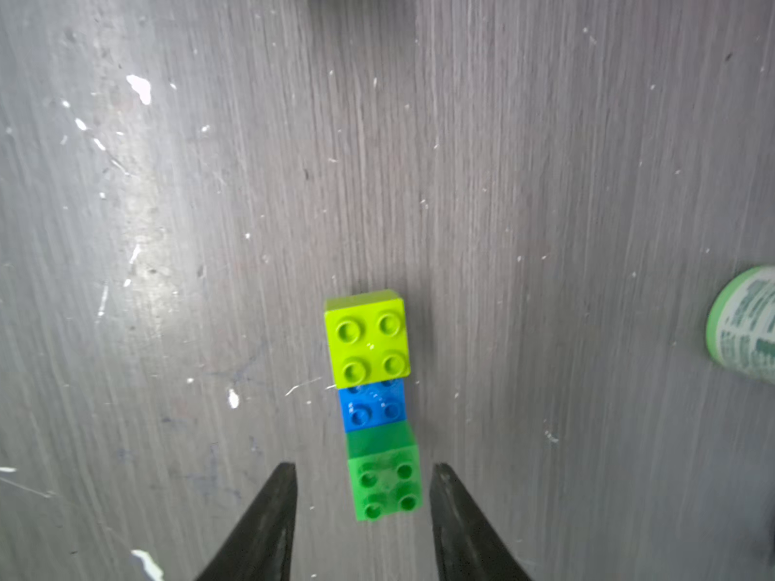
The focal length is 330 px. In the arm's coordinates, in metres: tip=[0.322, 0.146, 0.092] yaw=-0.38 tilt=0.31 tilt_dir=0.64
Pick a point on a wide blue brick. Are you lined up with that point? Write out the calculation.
Wide blue brick: at (374, 406)
Going straight down, the gripper lands at: (355, 385)
Gap right in the image ≈ 0.009 m
Gap up in the image ≈ -0.011 m
Image right, in the arm's axes = (cos(yaw), sin(yaw)) = (cos(-0.38), sin(-0.38)) = (0.929, -0.371)
Image up, in the arm's axes = (-sin(yaw), cos(yaw)) = (0.371, 0.929)
Move = gap right × image right + gap up × image up = 0.009 × (0.929, -0.371) + (-0.011) × (0.371, 0.929) = (0.004, -0.014) m
Target = tip + move = (0.322, 0.146) + (0.004, -0.014) = (0.326, 0.132) m
Distance to move = √(0.004² + (-0.014)²) = 0.015 m
Lined up (within 0.02 m)? 0.015 < 0.02, so yes
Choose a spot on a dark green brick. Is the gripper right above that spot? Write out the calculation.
Dark green brick: at (386, 483)
Going straight down, the gripper lands at: (355, 385)
Gap right in the image ≈ 0.013 m
Gap up in the image ≈ -0.037 m
Image right, in the arm's axes = (cos(yaw), sin(yaw)) = (cos(-0.38), sin(-0.38)) = (0.929, -0.371)
Image up, in the arm's axes = (-sin(yaw), cos(yaw)) = (0.371, 0.929)
Move = gap right × image right + gap up × image up = 0.013 × (0.929, -0.371) + (-0.037) × (0.371, 0.929) = (-0.002, -0.039) m
Target = tip + move = (0.322, 0.146) + (-0.002, -0.039) = (0.320, 0.107) m
Distance to move = √((-0.002)² + (-0.039)²) = 0.039 m
Lined up (within 0.02 m)? 0.039 ≥ 0.02, so no
